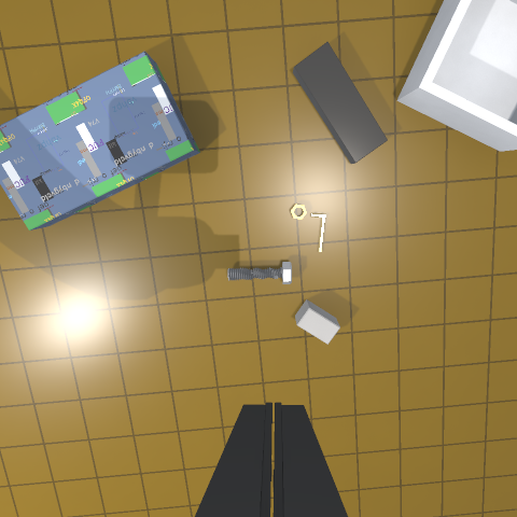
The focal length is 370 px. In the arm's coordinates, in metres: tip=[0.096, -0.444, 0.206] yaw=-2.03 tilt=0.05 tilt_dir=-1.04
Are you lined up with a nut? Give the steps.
Nut: at (298, 217)
Where the gripper would land: (269, 248)
Offset right in the image: about 0.027 m
Offset up in the image: about 0.031 m
Image right, in the arm's axes = (cos(yaw), sin(yaw)) = (cos(-2.03), sin(-2.03)) = (-0.443, -0.896)
Image up, in the arm's axes = (-sin(yaw), cos(yaw)) = (0.896, -0.443)
Move = offset right * image right + offset up * image up = 0.027 * (-0.443, -0.896) + 0.031 * (0.896, -0.443) = (0.016, -0.038) m
Goal = tip + move = (0.096, -0.444) + (0.016, -0.038) = (0.112, -0.482) m
Length of the move = sqrt(0.016^2 + (-0.038)^2) = 0.041 m
Lined up (within 0.02 m)? 0.041 >= 0.02, so no
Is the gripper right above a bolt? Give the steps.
Bolt: at (263, 273)
Where the gripper would land: (269, 248)
Offset right in the image: about -0.005 m
Offset up in the image: about -0.020 m
Image right, in the arm's axes = (cos(yaw), sin(yaw)) = (cos(-2.03), sin(-2.03)) = (-0.443, -0.896)
Image up, in the arm's axes = (-sin(yaw), cos(yaw)) = (0.896, -0.443)
Move = offset right * image right + offset up * image up = -0.005 * (-0.443, -0.896) + (-0.020) * (0.896, -0.443) = (-0.016, 0.013) m
Goal = tip + move = (0.096, -0.444) + (-0.016, 0.013) = (0.080, -0.431) m
Length of the move = sqrt((-0.016)^2 + 0.013^2) = 0.021 m
Lined up (within 0.02 m)? 0.021 >= 0.02, so no
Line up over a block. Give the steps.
Block: at (317, 321)
Where the gripper would land: (269, 248)
Offset right in the image: about 0.044 m
Offset up in the image: about -0.062 m
Image right, in the arm's axes = (cos(yaw), sin(yaw)) = (cos(-2.03), sin(-2.03)) = (-0.443, -0.896)
Image up, in the arm's axes = (-sin(yaw), cos(yaw)) = (0.896, -0.443)
Move = offset right * image right + offset up * image up = 0.044 * (-0.443, -0.896) + (-0.062) * (0.896, -0.443) = (-0.075, -0.012) m
Goal = tip + move = (0.096, -0.444) + (-0.075, -0.012) = (0.021, -0.456) m
Length of the move = sqrt((-0.075)^2 + (-0.012)^2) = 0.076 m
Lined up before moving (within 0.02 m)? 0.076 >= 0.02, so no
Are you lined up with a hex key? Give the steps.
Hex key: at (321, 228)
Where the gripper would land: (269, 248)
Offset right in the image: about 0.048 m
Offset up in the image: about 0.019 m
Image right, in the arm's axes = (cos(yaw), sin(yaw)) = (cos(-2.03), sin(-2.03)) = (-0.443, -0.896)
Image up, in the arm's axes = (-sin(yaw), cos(yaw)) = (0.896, -0.443)
Move = offset right * image right + offset up * image up = 0.048 * (-0.443, -0.896) + 0.019 * (0.896, -0.443) = (-0.004, -0.051) m
Goal = tip + move = (0.096, -0.444) + (-0.004, -0.051) = (0.092, -0.495) m
Length of the move = sqrt((-0.004)^2 + (-0.051)^2) = 0.051 m
Lined up (within 0.02 m)? 0.051 >= 0.02, so no
